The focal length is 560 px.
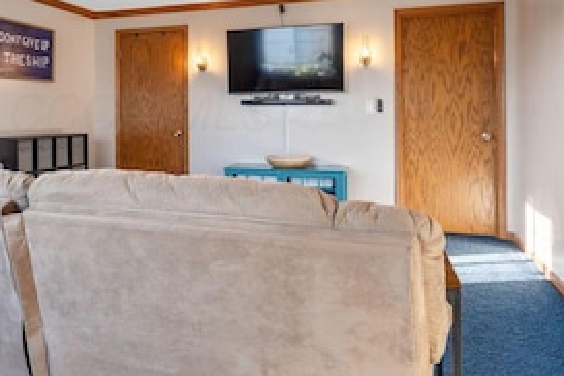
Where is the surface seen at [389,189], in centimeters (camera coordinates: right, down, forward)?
(91, -3, 567)

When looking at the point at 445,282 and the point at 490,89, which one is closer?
the point at 445,282

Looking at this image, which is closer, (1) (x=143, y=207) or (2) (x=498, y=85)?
(1) (x=143, y=207)

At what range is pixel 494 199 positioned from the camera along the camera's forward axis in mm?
5534

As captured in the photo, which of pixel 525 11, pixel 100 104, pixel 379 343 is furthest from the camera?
pixel 100 104

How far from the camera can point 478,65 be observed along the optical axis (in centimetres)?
544

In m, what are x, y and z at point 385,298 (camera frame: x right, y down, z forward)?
(0.23, 0.26, 1.55)

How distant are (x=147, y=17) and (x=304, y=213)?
16.2 ft

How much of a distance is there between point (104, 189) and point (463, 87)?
4462mm

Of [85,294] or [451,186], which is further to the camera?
[451,186]

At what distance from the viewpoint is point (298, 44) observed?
554 centimetres

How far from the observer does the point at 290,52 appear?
5.57 metres

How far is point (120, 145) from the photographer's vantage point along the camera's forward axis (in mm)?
6092

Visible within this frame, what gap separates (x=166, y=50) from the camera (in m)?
5.87

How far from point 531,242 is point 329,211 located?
363cm

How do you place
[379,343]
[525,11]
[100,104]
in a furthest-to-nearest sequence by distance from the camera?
[100,104] → [525,11] → [379,343]

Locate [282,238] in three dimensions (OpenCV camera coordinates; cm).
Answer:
(-2, 13, 155)

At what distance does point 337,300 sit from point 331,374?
8.6 inches

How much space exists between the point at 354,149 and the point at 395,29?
1.17m

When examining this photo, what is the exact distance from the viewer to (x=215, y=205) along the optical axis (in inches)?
63.1

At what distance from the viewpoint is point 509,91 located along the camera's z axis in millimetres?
5339

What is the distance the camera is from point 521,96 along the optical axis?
508 centimetres

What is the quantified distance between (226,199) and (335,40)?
4215mm
